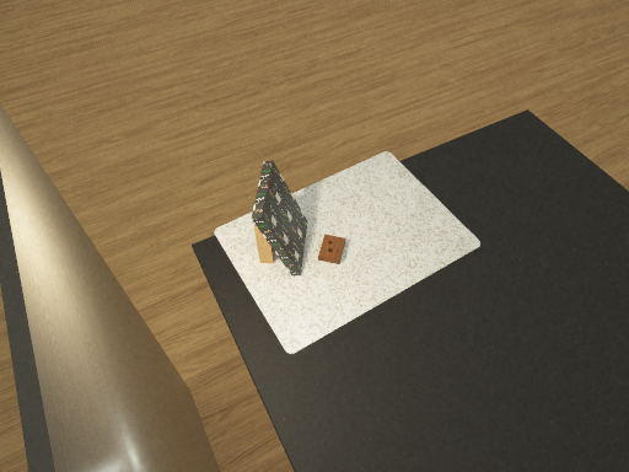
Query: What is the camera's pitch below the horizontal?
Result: Roughly 54 degrees.
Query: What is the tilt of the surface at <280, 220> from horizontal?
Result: Roughly 71 degrees.
